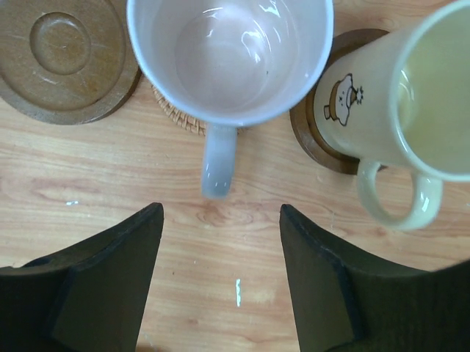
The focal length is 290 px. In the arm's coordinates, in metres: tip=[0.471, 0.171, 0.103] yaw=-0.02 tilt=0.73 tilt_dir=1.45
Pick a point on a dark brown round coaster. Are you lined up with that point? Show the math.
Dark brown round coaster: at (351, 40)
Where the gripper would land if lowered straight down: (215, 184)
Offset right in the image ≈ 0.101 m
Offset up in the image ≈ 0.109 m
Image right, in the arm's axes = (cos(yaw), sin(yaw)) = (cos(-0.02), sin(-0.02)) = (1.000, -0.020)
Image up, in the arm's axes = (-sin(yaw), cos(yaw)) = (0.020, 1.000)
Move = offset right × image right + offset up × image up = 0.101 × (1.000, -0.020) + 0.109 × (0.020, 1.000) = (0.103, 0.107) m
Target = tip + move = (0.471, 0.171) + (0.103, 0.107) = (0.574, 0.278) m
Length of the move = √(0.103² + 0.107²) = 0.149 m
Lined up (within 0.02 m)? 0.149 ≥ 0.02, so no
